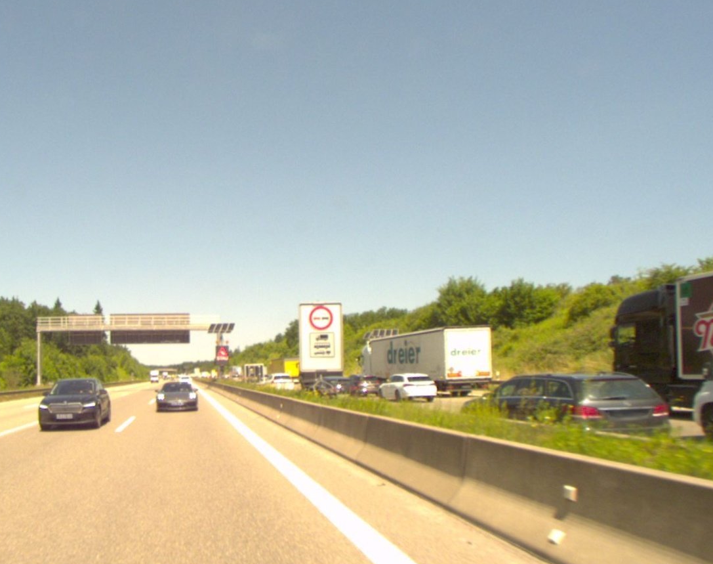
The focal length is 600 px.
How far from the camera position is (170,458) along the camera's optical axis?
11212mm

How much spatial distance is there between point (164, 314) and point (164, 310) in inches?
131

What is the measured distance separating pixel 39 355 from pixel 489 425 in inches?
2926

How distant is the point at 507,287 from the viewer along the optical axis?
216 ft

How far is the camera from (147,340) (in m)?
65.6

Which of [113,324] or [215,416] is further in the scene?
[113,324]

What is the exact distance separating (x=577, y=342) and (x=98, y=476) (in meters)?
41.2

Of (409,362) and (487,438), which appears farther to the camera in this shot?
(409,362)

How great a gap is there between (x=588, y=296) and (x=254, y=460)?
45.0 metres

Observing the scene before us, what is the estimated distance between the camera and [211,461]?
1061cm

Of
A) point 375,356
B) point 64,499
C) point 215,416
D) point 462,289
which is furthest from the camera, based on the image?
point 462,289

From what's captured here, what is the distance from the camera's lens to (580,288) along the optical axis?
63.2 metres

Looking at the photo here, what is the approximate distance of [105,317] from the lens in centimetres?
6423

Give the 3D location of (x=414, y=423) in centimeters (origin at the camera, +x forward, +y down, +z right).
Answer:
(1015, 231, 86)

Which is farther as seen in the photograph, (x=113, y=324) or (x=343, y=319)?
(x=113, y=324)

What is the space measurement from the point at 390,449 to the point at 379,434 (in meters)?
0.58

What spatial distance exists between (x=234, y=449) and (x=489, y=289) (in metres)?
63.8

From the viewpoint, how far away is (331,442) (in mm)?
11781

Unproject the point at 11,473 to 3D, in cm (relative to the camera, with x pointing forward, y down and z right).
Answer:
(920, 334, -611)

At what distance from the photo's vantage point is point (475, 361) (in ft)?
117

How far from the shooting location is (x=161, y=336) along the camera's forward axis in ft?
217

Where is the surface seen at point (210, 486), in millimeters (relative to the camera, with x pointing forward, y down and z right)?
(8237, 2963, -2106)

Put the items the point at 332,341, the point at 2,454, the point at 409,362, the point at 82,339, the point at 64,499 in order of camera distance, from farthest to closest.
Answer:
the point at 82,339 > the point at 409,362 > the point at 332,341 > the point at 2,454 > the point at 64,499
